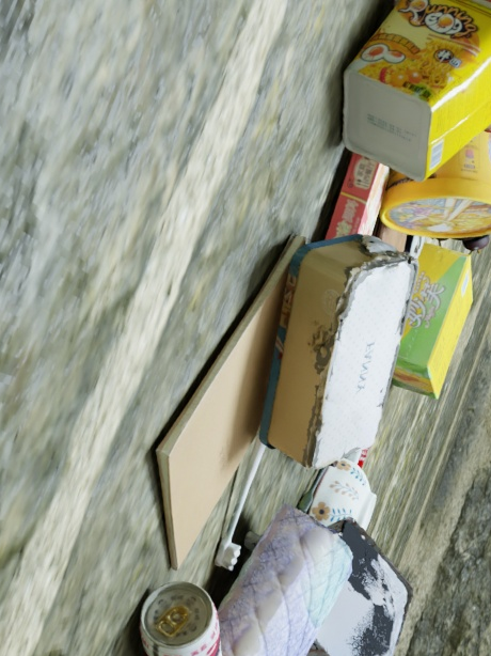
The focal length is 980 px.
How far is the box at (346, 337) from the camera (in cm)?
73.2
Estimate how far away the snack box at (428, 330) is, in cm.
128.9
